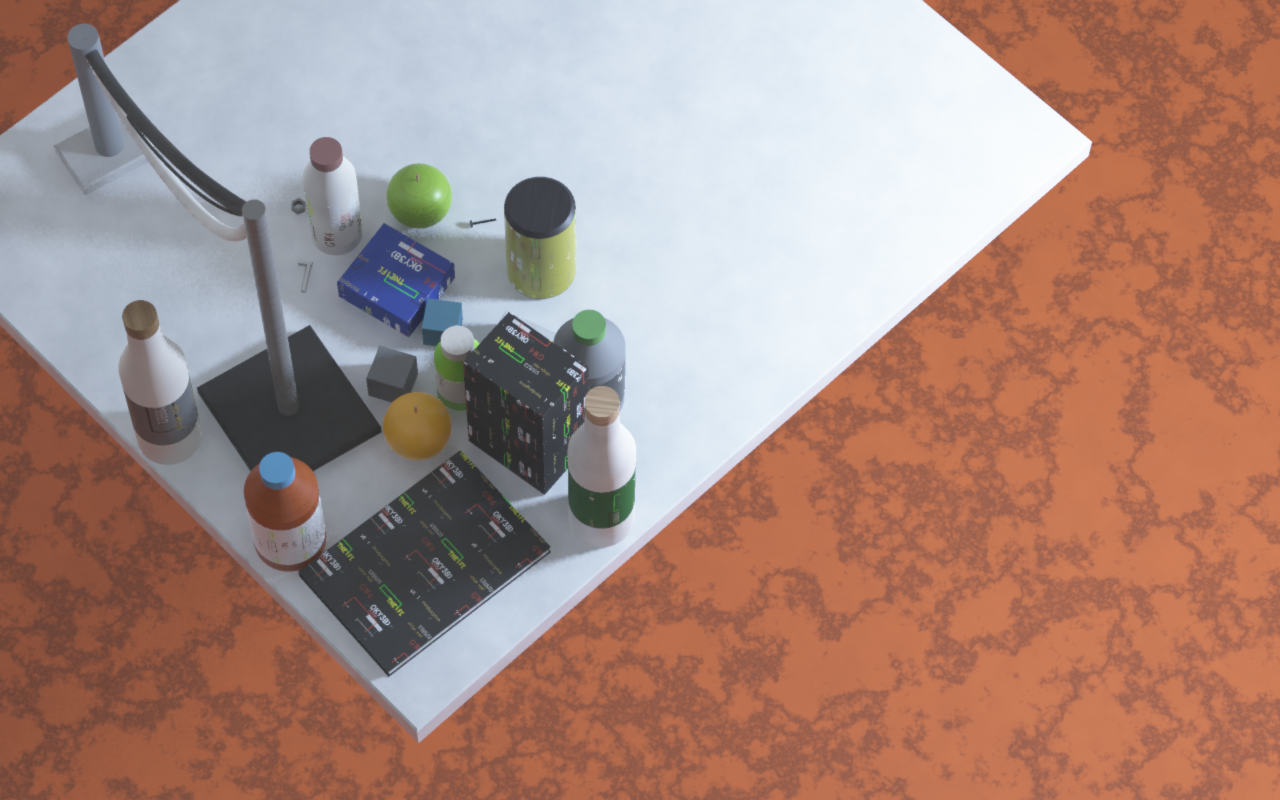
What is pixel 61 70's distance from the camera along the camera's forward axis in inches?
162.36

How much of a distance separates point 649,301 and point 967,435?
0.850 metres

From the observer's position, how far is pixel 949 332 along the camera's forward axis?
13.029ft

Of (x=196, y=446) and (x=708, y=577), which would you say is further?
(x=708, y=577)

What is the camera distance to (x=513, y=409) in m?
2.953

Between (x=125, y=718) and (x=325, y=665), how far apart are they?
9.04 inches

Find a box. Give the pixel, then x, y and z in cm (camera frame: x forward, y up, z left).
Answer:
(524, 401), at (293.0, -0.1, 10.1)

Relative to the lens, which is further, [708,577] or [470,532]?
[708,577]

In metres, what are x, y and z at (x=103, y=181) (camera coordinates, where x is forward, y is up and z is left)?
(3.199, 0.209, 0.513)

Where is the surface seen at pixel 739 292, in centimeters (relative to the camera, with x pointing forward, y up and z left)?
(316.3, 10.2, -9.4)

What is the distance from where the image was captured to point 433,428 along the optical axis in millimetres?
3035

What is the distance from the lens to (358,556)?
3020mm

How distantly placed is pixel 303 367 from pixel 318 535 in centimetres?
18.6

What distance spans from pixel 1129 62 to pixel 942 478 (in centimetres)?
62.9

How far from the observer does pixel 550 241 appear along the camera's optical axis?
10.035 feet

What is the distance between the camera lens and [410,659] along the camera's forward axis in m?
2.985

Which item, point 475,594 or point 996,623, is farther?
point 996,623

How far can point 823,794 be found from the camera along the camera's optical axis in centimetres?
370.2
